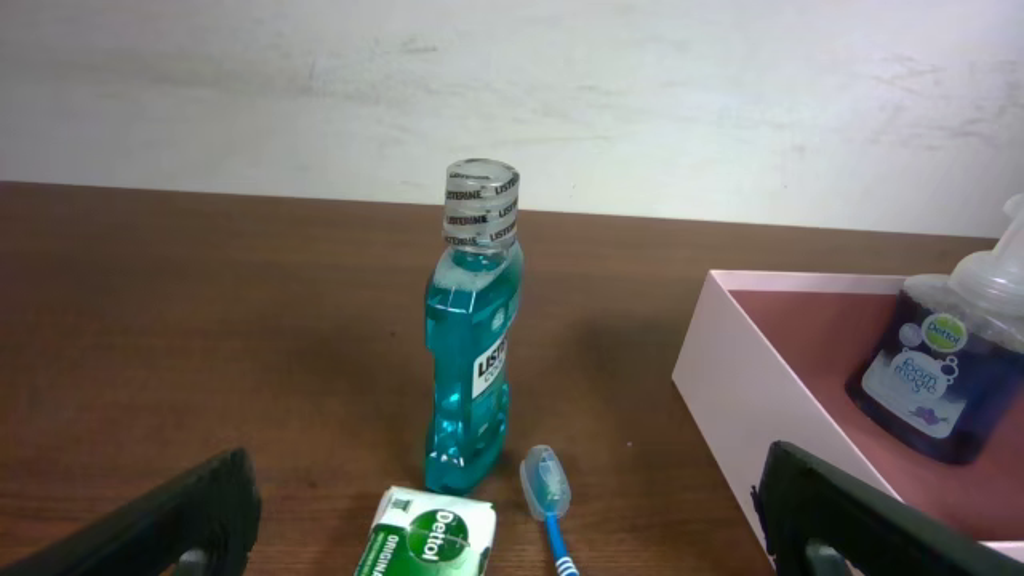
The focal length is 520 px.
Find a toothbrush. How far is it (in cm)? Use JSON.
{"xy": [541, 474], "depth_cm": 27.7}
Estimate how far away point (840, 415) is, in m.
0.368
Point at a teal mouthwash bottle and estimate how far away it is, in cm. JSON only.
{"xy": [477, 272], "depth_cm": 22.4}
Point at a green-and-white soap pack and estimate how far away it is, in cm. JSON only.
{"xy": [432, 533], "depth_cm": 22.9}
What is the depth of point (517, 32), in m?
0.531
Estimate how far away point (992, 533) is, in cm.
29.5
